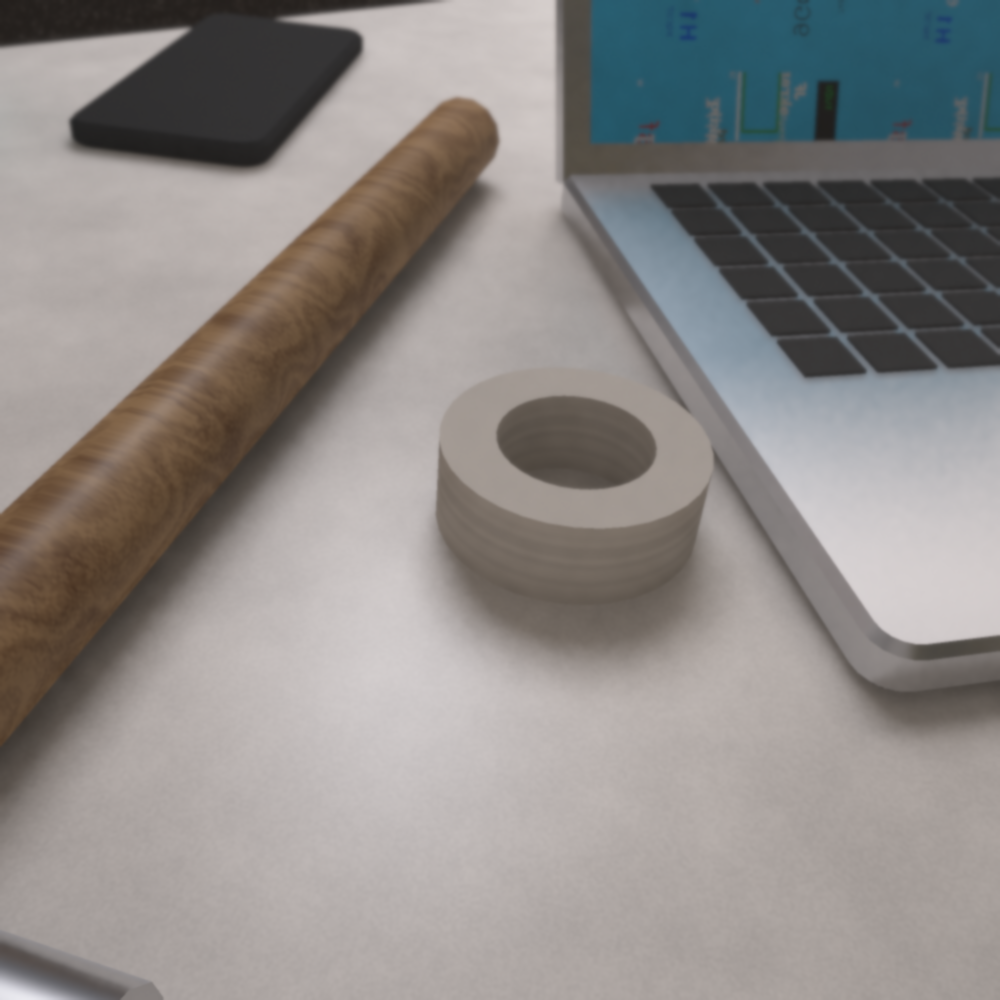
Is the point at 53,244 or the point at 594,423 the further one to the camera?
the point at 53,244

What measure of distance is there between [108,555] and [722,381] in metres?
0.141

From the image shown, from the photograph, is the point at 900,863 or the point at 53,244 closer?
the point at 900,863

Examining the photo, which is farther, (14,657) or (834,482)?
(834,482)

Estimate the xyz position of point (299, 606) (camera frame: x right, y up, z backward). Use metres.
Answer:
(-0.037, -0.020, -0.201)

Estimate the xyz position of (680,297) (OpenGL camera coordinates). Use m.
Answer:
(0.047, 0.052, -0.283)

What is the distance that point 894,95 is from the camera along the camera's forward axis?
14.14 inches

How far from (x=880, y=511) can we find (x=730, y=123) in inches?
7.09

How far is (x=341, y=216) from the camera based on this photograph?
0.275m

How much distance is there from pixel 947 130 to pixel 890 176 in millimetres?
28

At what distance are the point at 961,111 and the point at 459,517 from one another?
26.3cm

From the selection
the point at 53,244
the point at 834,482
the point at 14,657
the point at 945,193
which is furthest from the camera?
the point at 945,193

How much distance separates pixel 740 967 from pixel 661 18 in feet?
0.922

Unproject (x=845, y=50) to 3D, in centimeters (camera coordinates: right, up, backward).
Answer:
(11.1, 14.5, -35.1)

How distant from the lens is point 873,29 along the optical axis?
35.1 centimetres

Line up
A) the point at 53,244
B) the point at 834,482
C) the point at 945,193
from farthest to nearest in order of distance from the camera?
the point at 945,193, the point at 53,244, the point at 834,482

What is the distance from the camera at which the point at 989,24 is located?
360 millimetres

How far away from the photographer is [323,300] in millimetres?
249

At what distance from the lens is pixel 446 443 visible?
0.212 m

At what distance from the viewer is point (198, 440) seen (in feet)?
0.671

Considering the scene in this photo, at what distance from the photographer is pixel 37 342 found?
0.870 feet

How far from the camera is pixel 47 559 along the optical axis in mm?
172

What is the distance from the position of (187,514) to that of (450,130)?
176mm
